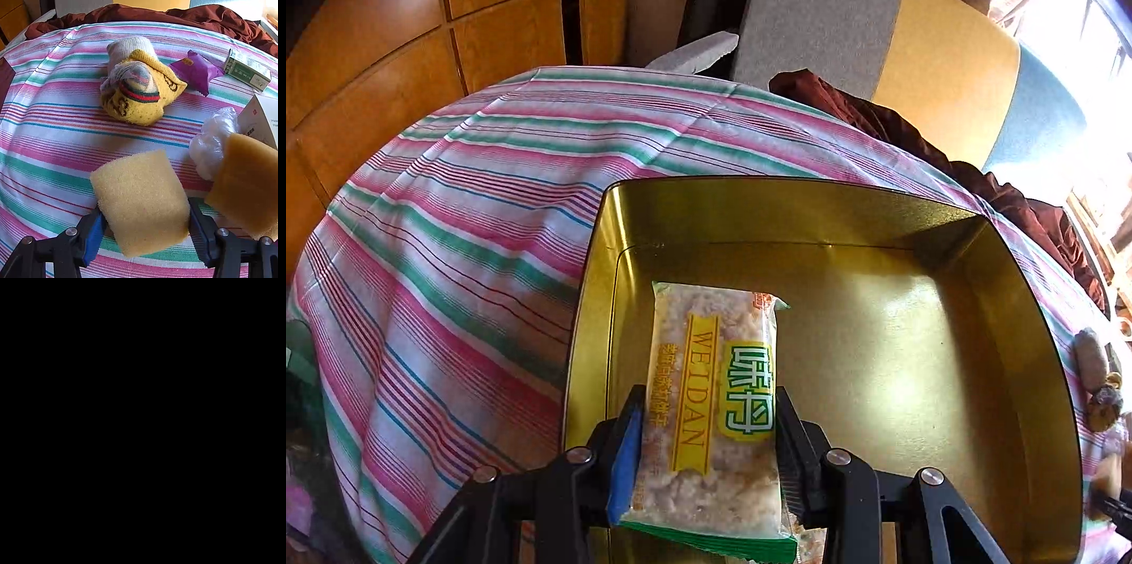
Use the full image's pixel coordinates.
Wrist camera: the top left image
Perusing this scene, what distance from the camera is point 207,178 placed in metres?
0.12

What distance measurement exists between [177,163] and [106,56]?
19.1cm

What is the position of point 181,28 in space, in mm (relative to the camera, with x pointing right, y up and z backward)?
(82, 231, -259)

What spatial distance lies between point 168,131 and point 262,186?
10.1 centimetres

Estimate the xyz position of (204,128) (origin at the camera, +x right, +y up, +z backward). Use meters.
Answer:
(0.055, 0.009, -0.125)

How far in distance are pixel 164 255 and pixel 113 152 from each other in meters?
0.10

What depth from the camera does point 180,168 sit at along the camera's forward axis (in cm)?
13.6

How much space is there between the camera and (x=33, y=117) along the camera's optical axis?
172 mm

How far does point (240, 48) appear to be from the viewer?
0.23 metres

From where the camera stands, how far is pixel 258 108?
10.9cm

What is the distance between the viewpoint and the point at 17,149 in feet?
0.50

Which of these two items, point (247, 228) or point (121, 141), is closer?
point (247, 228)

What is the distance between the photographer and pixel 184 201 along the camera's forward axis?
9.9 cm

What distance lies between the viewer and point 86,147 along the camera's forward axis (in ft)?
0.49

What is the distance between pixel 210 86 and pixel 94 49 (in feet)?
0.63

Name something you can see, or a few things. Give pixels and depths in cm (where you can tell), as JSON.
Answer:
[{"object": "darker tan sponge", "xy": [260, 185], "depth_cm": 7.1}, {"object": "purple wrapper", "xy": [196, 69], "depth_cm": 16.0}, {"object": "white carton", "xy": [276, 131], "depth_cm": 9.4}, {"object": "pale yellow sponge", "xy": [142, 200], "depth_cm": 9.8}, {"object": "crumpled clear plastic bag", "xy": [214, 141]}]

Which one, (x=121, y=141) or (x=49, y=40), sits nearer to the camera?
(x=121, y=141)

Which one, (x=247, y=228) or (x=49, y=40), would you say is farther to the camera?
(x=49, y=40)
